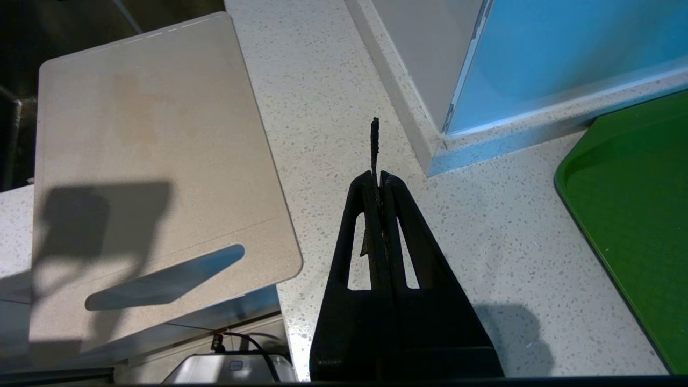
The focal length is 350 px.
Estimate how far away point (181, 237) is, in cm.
35.3
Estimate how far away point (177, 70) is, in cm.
44.4
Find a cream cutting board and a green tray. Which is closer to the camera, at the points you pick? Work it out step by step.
Cream cutting board: pixel (150, 160), depth ≈ 39.1 cm
Green tray: pixel (634, 204), depth ≈ 33.6 cm
Compare the depths: 33.6 < 39.1
Answer: green tray
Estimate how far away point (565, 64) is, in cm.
28.2
